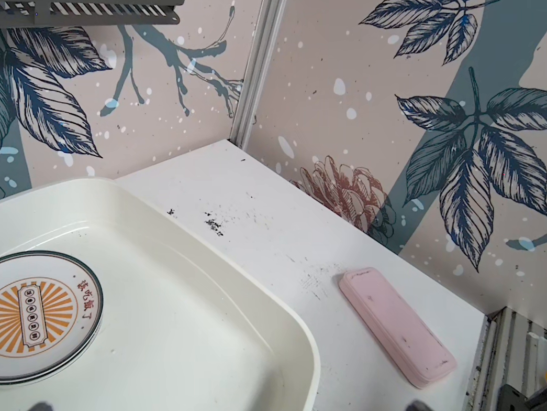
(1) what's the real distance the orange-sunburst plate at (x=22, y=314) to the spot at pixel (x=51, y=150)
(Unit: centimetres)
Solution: About 28.1 centimetres
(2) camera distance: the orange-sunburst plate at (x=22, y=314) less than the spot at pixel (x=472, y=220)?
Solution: Yep
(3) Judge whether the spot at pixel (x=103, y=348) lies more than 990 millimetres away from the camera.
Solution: Nope
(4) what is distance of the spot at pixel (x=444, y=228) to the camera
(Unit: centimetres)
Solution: About 80.8 centimetres
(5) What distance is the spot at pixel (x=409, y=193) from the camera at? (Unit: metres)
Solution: About 0.820 metres
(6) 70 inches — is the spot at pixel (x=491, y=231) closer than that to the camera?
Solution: Yep
